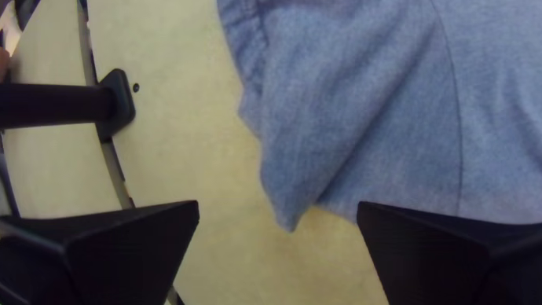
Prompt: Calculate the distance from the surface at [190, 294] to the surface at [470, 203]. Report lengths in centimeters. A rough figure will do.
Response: 21 centimeters

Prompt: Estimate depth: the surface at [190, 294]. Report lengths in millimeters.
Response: I'd estimate 193 millimeters.

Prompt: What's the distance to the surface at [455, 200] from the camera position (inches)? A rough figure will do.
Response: Depth: 5 inches.

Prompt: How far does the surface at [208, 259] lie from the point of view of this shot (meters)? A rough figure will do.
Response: Looks like 0.18 meters.

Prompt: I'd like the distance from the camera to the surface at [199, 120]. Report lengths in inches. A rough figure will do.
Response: I'd estimate 7 inches.

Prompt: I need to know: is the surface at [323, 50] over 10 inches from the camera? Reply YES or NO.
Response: NO

